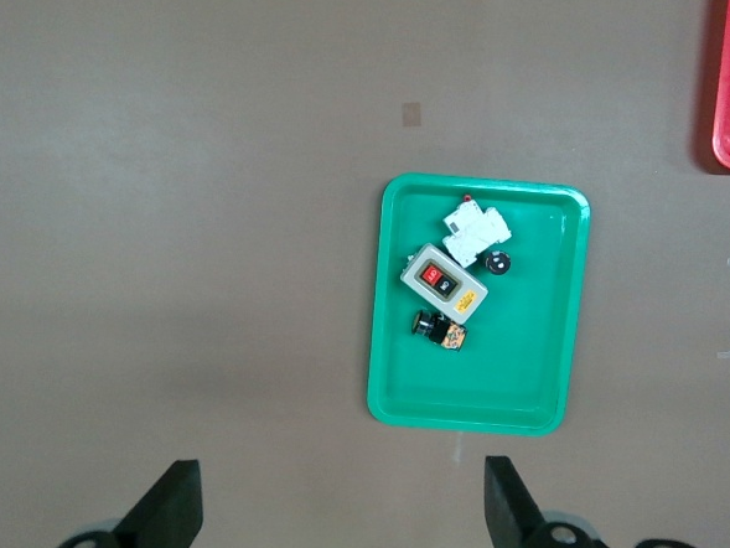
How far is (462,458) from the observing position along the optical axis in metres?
0.665

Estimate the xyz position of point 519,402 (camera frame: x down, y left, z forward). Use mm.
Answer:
(176, -212, 648)

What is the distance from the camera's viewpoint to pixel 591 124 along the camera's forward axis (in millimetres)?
609

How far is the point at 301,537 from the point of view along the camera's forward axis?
2.256ft

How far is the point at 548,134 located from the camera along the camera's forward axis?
24.12 inches

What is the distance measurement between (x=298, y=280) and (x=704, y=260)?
0.541 meters

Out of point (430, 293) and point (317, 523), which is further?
point (317, 523)

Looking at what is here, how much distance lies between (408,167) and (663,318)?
0.399 m

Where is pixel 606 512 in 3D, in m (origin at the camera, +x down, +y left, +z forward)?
(0.342, -0.346, 0.667)

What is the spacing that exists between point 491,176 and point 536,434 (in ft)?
1.138

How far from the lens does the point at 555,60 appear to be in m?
0.603

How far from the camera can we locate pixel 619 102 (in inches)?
23.83

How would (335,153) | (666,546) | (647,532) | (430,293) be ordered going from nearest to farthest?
(666,546) < (430,293) < (335,153) < (647,532)

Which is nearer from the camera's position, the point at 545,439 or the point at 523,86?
the point at 523,86

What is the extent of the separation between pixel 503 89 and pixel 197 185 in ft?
1.356

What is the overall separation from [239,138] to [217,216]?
0.105 m

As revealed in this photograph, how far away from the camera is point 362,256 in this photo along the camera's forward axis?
25.13 inches

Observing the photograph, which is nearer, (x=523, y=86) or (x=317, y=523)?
(x=523, y=86)

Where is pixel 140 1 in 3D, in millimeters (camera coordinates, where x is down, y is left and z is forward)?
(-342, 282, 613)

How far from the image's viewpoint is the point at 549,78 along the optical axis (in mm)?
605

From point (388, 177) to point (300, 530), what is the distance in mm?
515

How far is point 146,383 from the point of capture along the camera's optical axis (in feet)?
2.196

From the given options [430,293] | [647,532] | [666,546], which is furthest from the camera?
[647,532]
